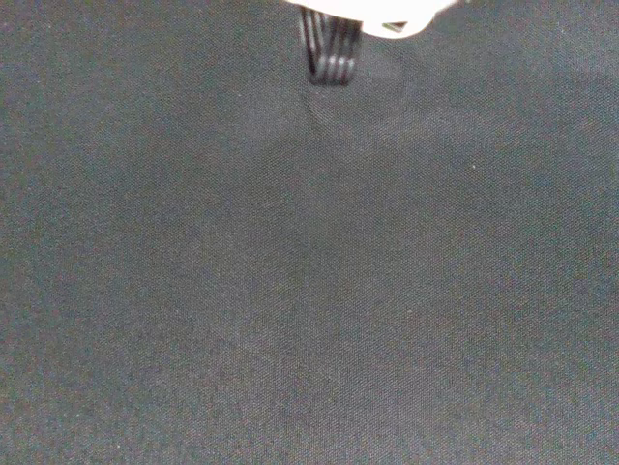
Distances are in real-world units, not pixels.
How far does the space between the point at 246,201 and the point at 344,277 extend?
0.142 feet

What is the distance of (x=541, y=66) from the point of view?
208mm

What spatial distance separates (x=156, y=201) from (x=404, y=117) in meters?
0.09

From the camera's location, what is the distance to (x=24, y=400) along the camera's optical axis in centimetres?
20.0

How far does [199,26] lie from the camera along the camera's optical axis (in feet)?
0.69

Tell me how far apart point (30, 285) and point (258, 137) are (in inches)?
3.67

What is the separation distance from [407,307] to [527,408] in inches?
2.01

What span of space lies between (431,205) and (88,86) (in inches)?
5.02

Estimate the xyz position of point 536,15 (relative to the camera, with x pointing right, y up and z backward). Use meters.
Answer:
(0.079, 0.077, -0.210)

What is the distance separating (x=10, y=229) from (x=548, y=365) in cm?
18.9

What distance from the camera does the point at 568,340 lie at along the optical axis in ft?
0.66

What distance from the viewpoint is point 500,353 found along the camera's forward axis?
200 mm

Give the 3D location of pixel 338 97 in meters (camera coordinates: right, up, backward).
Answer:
(0.009, 0.048, -0.208)

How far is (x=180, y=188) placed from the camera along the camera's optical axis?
0.21 meters

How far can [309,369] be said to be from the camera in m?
0.20

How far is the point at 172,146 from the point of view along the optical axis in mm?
207

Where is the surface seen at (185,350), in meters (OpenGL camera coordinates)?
(-0.043, -0.040, -0.201)

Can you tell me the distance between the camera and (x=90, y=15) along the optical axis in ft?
0.69
